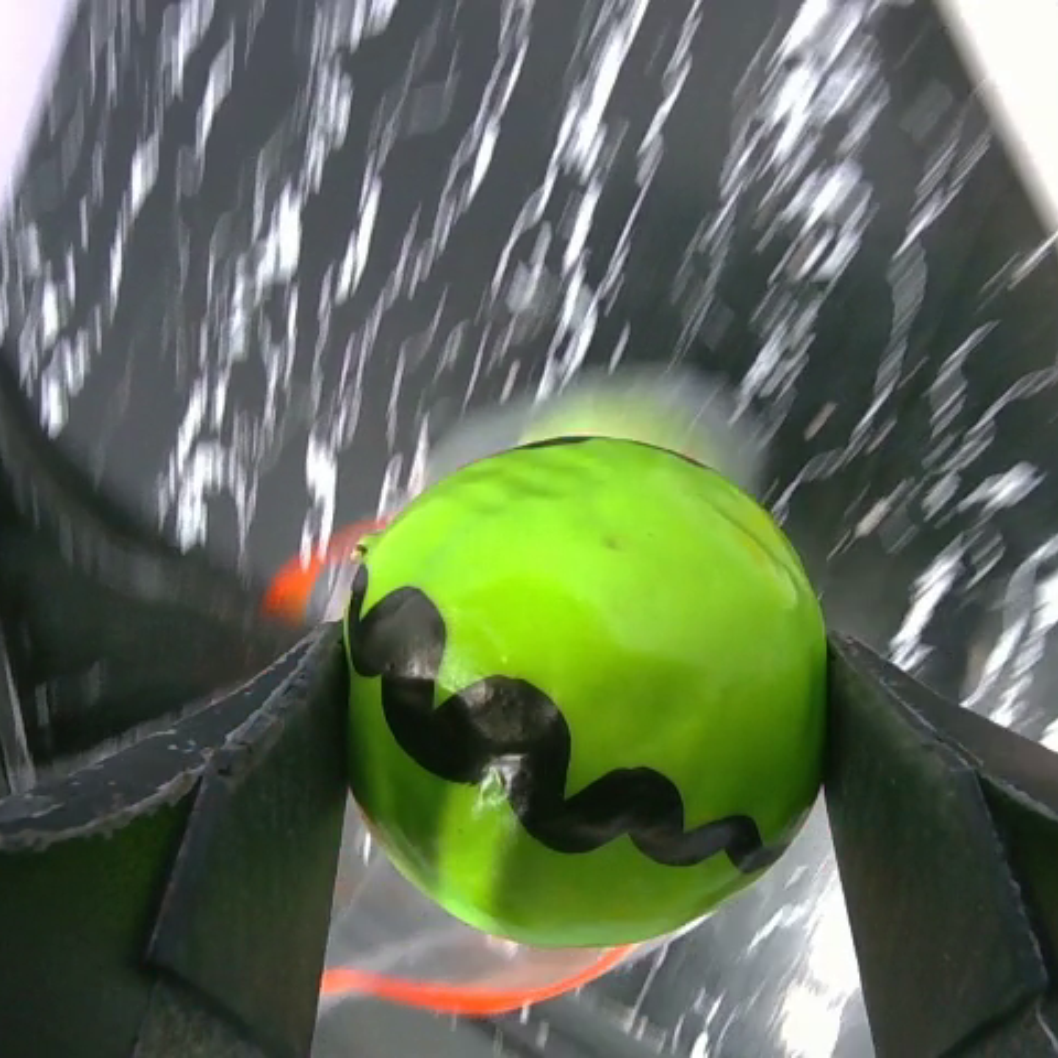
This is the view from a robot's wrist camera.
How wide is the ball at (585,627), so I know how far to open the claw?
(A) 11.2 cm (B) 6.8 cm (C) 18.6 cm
B
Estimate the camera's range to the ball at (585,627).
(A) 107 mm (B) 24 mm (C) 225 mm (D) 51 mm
A
